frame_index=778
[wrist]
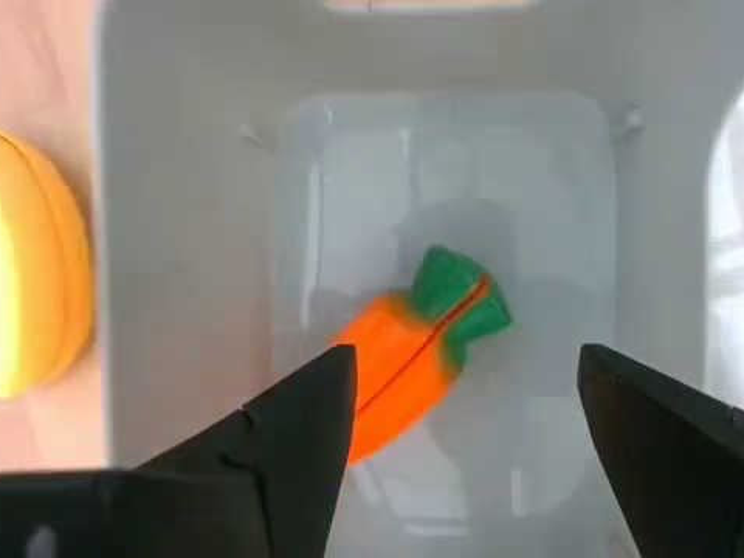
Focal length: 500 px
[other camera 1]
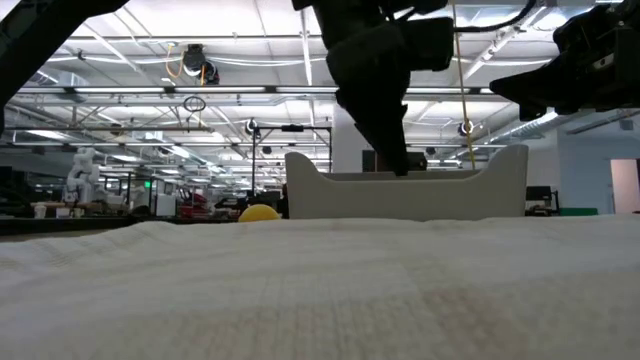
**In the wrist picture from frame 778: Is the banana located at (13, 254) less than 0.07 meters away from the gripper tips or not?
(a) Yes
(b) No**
b

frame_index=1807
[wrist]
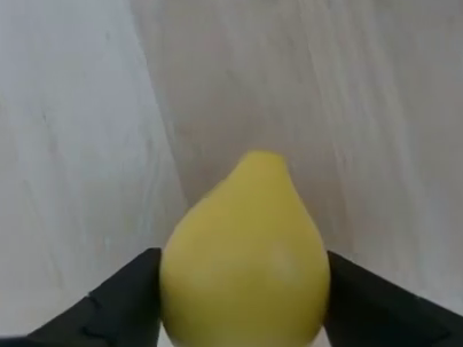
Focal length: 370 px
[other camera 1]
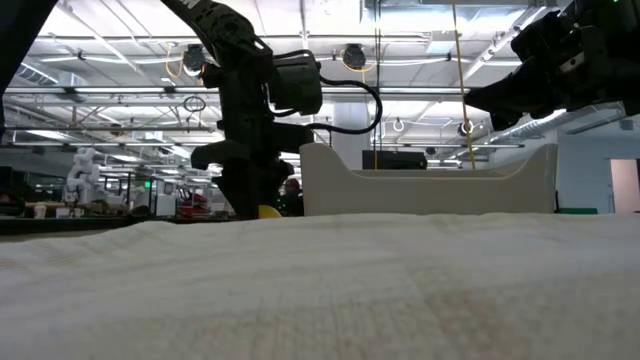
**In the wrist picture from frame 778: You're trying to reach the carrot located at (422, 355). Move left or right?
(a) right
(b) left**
b

